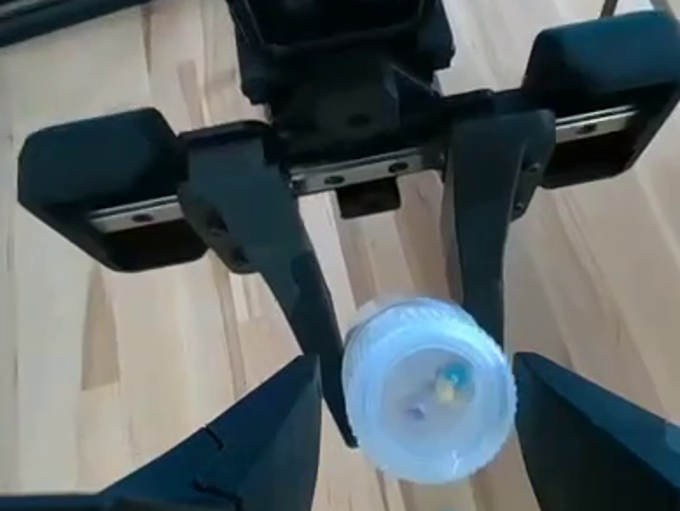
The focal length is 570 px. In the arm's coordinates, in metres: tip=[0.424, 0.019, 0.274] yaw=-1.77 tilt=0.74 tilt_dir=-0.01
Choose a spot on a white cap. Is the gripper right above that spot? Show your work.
White cap: pixel (429, 392)
Going straight down, the gripper lands at: (426, 374)
Error right in the picture ≈ 0.001 m
Error up in the picture ≈ -0.004 m
Picture right, in the arm's axes = (cos(yaw), sin(yaw)) = (cos(-1.77), sin(-1.77)) = (-0.198, -0.980)
Picture up, in the arm's axes = (-sin(yaw), cos(yaw)) = (0.980, -0.198)
Move = error right × picture right + error up × picture up = 0.001 × (-0.198, -0.980) + (-0.004) × (0.980, -0.198) = (-0.004, 0.000) m
New position = tip + move = (0.424, 0.019) + (-0.004, 0.000) = (0.420, 0.019) m
Distance to move = √((-0.004)² + 0.000²) = 0.004 m
Lined up (within 0.02 m)? 0.004 < 0.02, so yes
